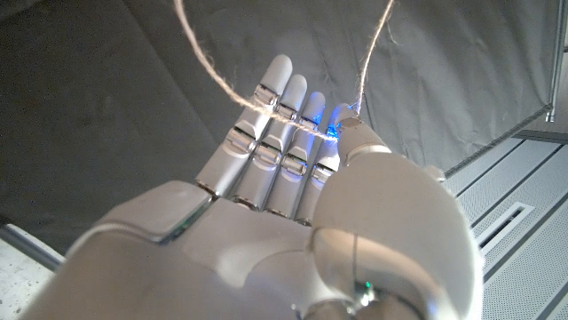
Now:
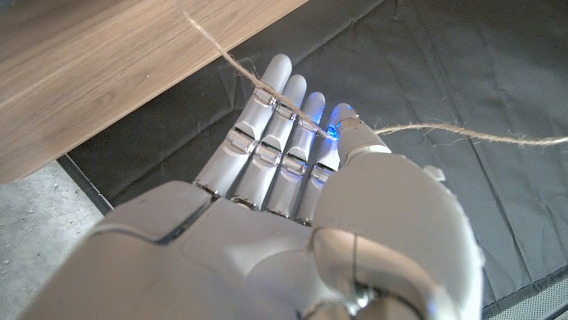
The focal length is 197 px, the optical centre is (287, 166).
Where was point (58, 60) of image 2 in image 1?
out of view
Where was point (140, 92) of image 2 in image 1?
out of view
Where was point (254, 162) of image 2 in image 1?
moved
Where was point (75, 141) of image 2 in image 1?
out of view
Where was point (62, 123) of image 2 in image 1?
out of view
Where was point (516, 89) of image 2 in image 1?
[399, 42]
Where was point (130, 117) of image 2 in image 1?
out of view
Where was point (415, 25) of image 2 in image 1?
out of view
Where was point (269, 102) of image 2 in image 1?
moved
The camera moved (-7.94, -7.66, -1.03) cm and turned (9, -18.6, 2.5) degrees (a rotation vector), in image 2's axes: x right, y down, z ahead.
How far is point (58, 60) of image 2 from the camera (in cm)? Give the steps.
Match in image 1: out of view, so can't triangulate
Depth ≈ 21.6 cm
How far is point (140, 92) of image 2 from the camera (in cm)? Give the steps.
Match in image 1: out of view, so can't triangulate
Depth ≈ 35.4 cm
